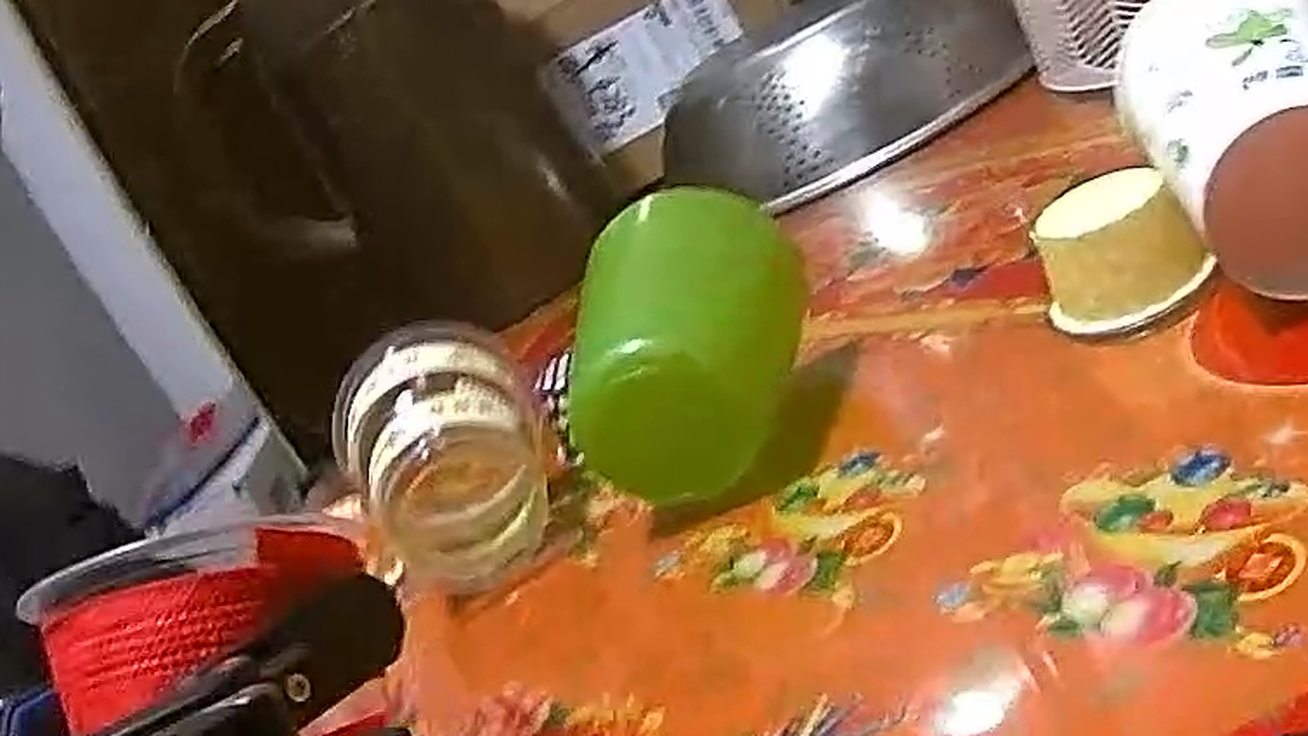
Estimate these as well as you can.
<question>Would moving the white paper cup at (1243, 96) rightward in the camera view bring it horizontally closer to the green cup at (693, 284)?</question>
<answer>No.</answer>
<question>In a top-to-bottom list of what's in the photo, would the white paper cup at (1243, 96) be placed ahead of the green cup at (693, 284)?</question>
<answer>Yes.</answer>
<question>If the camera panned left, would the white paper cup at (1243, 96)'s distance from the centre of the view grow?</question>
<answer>Yes.</answer>
